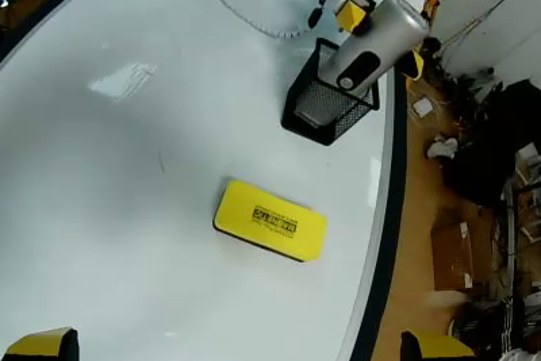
From this photo, how wide is the yellow eraser @ column 252, row 215? (Unit: cm)

5 cm

Could you tell me how long the yellow eraser @ column 252, row 215 is in the real world? (Unit: cm)

11 cm

what is distance of the yellow eraser @ column 252, row 215 to the camera
(Unit: cm)

27 cm

How far is the basket from me, looking through this camera? (Unit: cm)

29 cm

